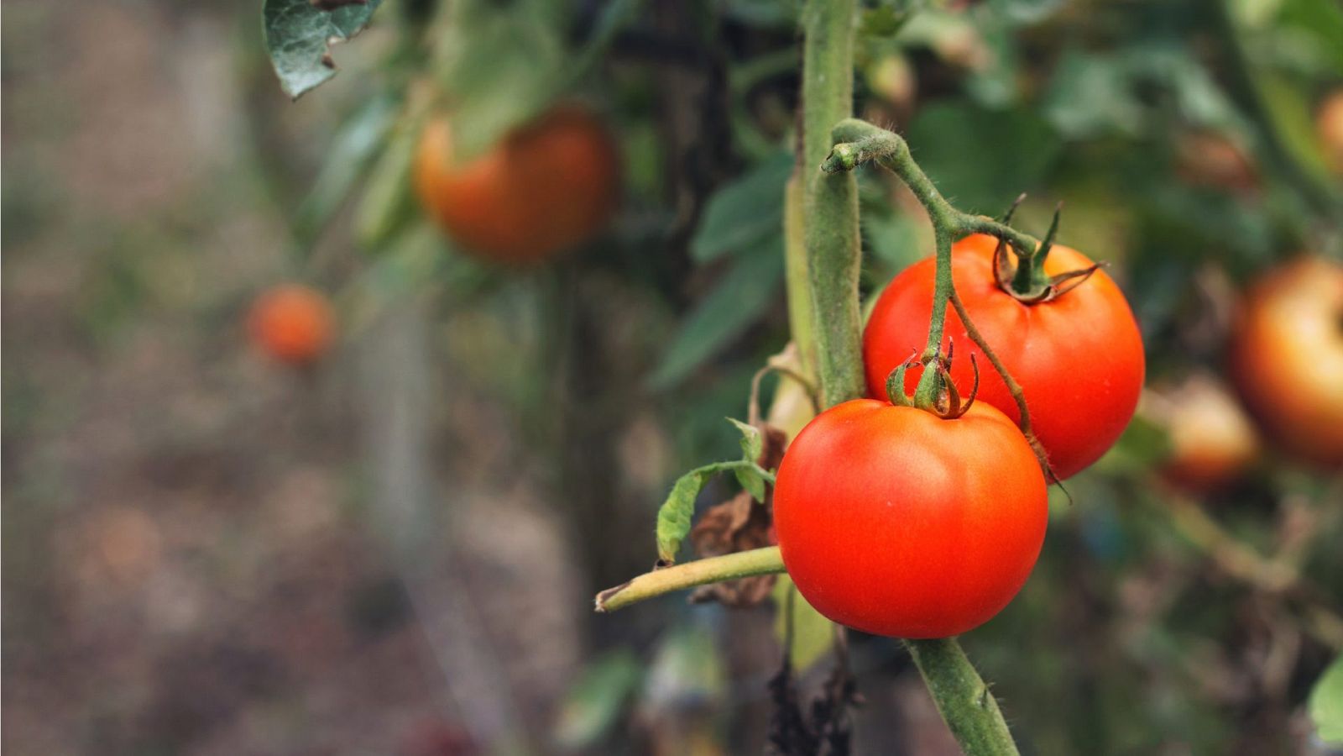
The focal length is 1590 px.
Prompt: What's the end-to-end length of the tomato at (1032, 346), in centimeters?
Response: Roughly 6.4 centimeters at its longest.

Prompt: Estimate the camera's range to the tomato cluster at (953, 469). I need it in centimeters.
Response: It's roughly 33.9 centimeters from the lens.

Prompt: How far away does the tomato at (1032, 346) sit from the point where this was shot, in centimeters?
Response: Estimated at 36.3 centimeters.

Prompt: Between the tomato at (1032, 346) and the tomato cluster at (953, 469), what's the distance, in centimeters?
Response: That's roughly 4.2 centimeters.

